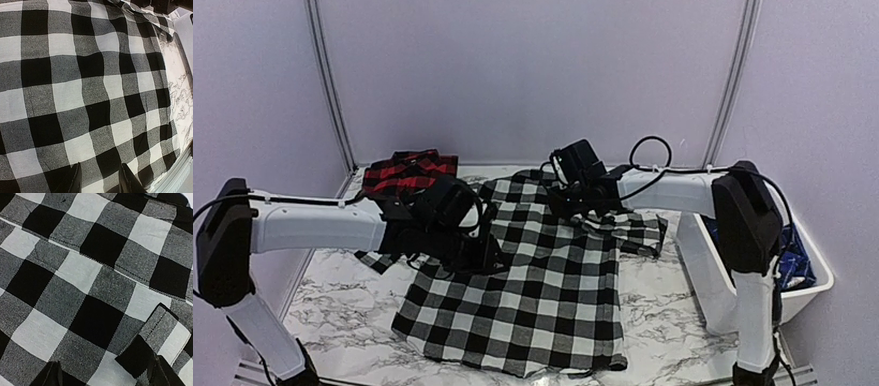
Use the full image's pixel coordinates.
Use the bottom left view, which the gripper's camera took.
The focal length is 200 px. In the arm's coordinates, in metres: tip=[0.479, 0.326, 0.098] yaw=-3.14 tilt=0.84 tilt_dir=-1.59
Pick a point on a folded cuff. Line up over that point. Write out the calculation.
Folded cuff: at (155, 340)
Spot straight below the gripper: (97, 360)
Offset right in the image ≈ 0.052 m
Offset up in the image ≈ 0.016 m
Image right, in the arm's axes = (cos(yaw), sin(yaw)) = (cos(-3.14), sin(-3.14)) = (-1.000, -0.002)
Image up, in the arm's axes = (-sin(yaw), cos(yaw)) = (0.002, -1.000)
Move = offset right · image right + offset up · image up = 0.052 · (-1.000, -0.002) + 0.016 · (0.002, -1.000) = (-0.052, -0.016) m
Target = tip + move = (0.479, 0.326) + (-0.052, -0.016) = (0.427, 0.310) m
Length of the move = √((-0.052)² + (-0.016)²) = 0.054 m
Lined up before moving (within 0.02 m)? 0.054 ≥ 0.02, so no
